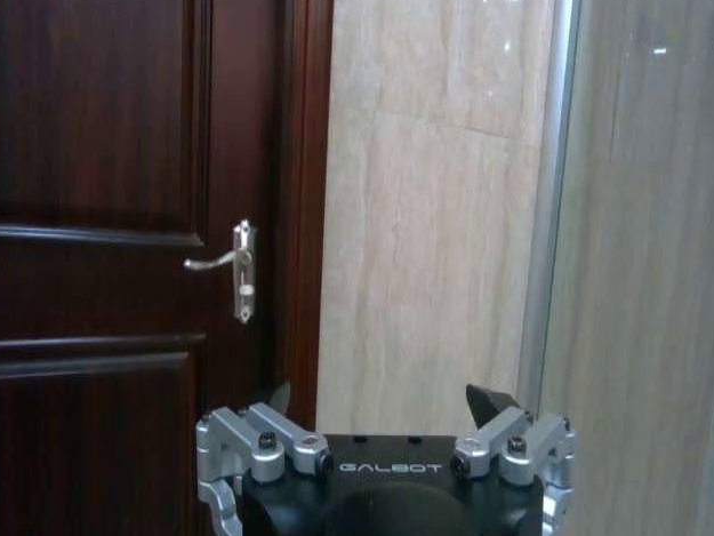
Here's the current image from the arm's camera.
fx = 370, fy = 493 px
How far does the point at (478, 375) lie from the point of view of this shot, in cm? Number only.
77.1
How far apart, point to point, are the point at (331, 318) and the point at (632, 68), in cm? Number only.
79.4
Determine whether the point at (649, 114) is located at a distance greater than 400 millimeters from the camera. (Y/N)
Y
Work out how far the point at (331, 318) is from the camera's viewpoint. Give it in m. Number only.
0.651
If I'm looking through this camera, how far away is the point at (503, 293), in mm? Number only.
774
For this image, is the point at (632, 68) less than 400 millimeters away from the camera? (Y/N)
N
